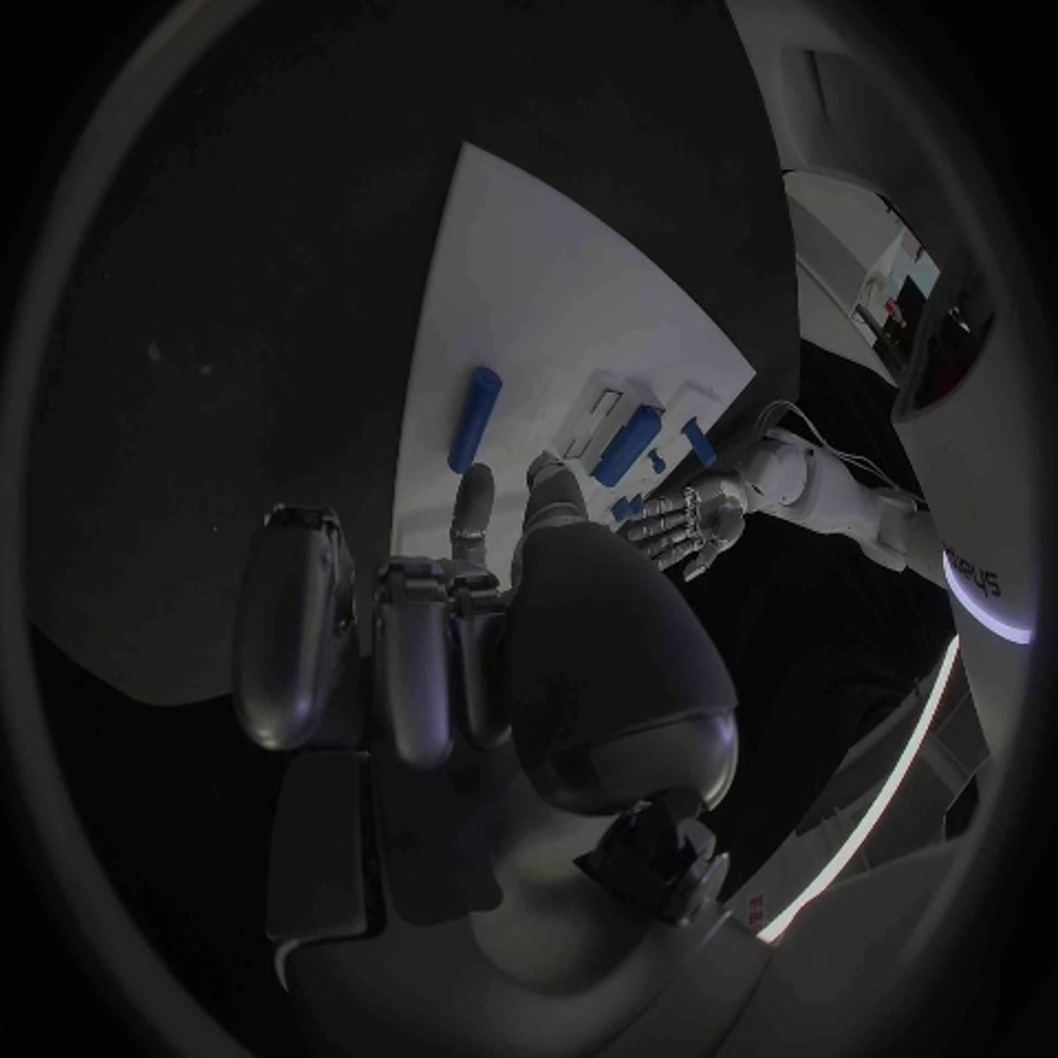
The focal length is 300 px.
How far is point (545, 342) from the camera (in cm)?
13.2
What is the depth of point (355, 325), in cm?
9.2
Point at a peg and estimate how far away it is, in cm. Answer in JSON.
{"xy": [474, 417], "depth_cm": 13.1}
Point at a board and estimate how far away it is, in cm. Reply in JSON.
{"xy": [530, 265], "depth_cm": 9.9}
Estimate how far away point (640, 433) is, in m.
0.189
